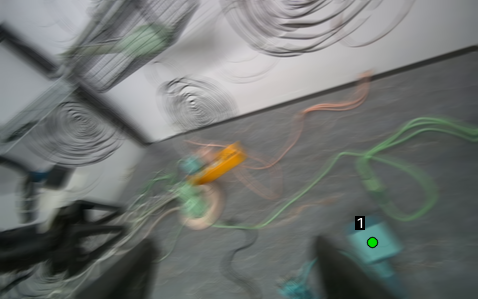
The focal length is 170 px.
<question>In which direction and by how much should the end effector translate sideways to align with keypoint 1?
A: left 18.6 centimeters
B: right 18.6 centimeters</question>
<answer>B</answer>
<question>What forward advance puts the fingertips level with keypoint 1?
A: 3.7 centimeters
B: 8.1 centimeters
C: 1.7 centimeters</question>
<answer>B</answer>
